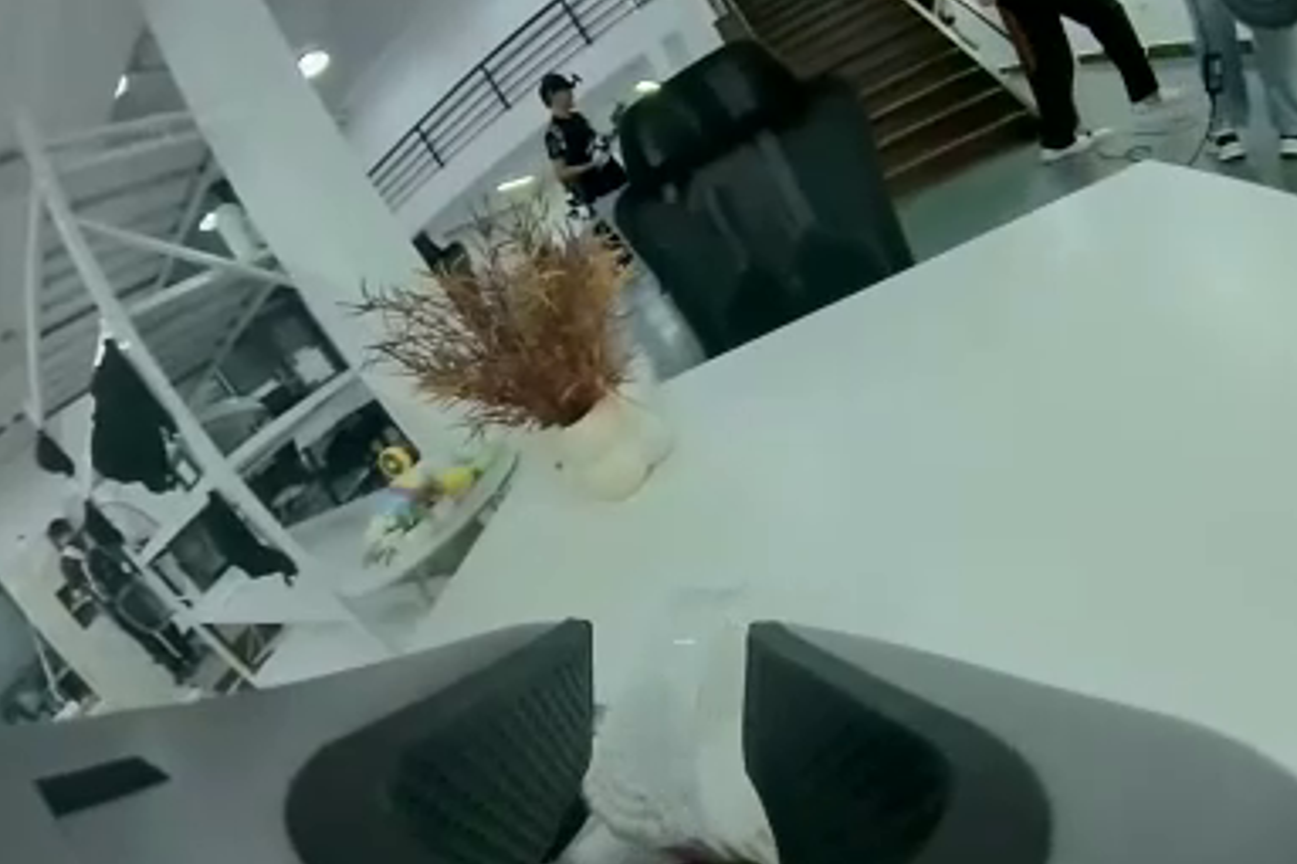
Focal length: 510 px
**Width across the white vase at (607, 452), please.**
0.09 m wide.

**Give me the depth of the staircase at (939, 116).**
Its depth is about 2.39 m.

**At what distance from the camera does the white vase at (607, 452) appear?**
That's 0.41 m.

